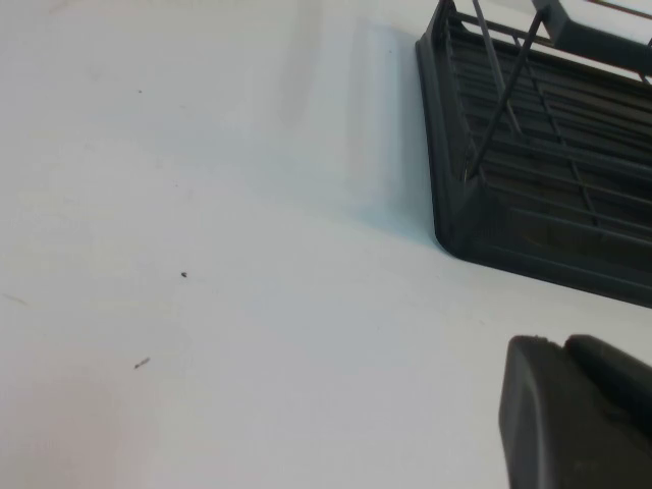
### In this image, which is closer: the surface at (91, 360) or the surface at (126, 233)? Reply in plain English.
The surface at (91, 360) is the nearer one.

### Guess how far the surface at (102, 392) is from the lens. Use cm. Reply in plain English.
About 24.4 cm.

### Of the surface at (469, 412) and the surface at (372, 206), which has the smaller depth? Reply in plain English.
Pretty sure it's the surface at (469, 412).

